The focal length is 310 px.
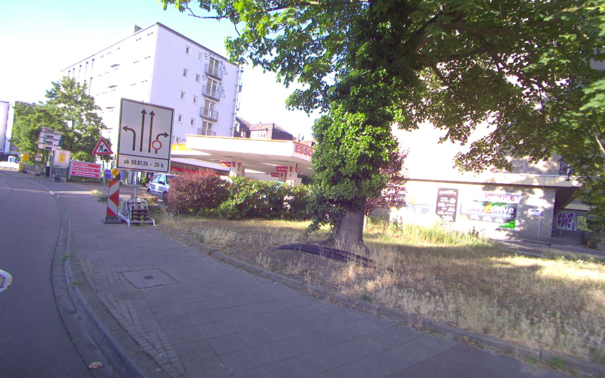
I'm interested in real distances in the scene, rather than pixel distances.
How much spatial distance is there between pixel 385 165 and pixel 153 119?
7380mm

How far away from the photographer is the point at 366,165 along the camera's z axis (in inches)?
222

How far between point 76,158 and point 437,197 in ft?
115

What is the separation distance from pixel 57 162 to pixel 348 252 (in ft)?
118

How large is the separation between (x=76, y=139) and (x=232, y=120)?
62.1ft

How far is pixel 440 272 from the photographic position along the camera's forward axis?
19.1 feet

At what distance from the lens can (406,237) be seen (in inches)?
425

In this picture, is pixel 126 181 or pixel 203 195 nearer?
pixel 203 195

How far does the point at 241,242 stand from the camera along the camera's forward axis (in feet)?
23.0

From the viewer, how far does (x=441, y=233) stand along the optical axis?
440 inches

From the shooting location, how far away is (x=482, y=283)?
214 inches

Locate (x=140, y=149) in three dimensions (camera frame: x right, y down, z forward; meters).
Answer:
(-4.98, -1.40, 9.44)

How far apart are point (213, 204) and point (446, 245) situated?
809 cm

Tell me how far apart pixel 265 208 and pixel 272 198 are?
564 millimetres

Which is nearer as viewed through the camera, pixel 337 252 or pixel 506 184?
pixel 337 252

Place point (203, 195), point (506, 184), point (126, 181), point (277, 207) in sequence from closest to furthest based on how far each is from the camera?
point (203, 195), point (277, 207), point (506, 184), point (126, 181)

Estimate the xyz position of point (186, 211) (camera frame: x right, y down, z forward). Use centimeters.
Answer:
(-392, 46, 1039)

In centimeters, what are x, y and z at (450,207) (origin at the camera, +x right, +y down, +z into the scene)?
(1087, 71, 2311)

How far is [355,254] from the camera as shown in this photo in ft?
18.7

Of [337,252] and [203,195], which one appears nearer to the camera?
[337,252]

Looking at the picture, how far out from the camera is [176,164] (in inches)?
1540

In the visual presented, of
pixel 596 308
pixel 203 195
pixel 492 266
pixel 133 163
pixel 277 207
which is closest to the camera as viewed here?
pixel 596 308

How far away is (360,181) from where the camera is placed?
5775mm
